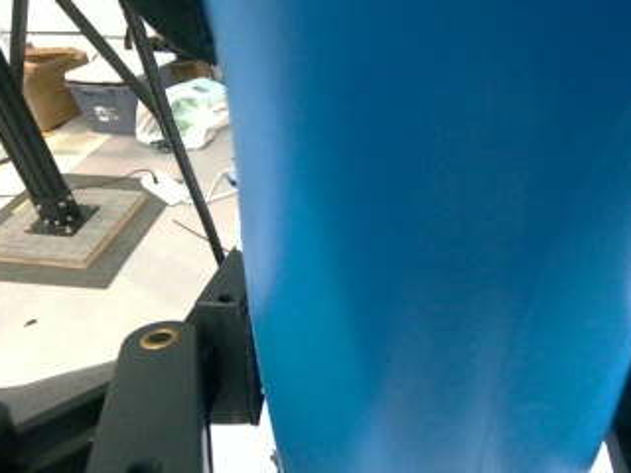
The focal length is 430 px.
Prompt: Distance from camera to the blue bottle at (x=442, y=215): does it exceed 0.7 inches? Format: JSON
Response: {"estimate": true}

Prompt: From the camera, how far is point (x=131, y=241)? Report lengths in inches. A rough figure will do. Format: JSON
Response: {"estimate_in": 60}

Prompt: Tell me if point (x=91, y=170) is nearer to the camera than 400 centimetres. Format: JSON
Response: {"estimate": true}

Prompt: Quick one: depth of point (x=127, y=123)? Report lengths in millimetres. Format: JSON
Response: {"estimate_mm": 2227}

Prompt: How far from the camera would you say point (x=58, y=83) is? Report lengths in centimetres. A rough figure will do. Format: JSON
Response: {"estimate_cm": 233}

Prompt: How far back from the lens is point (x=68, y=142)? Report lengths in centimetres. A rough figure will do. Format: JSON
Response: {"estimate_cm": 219}

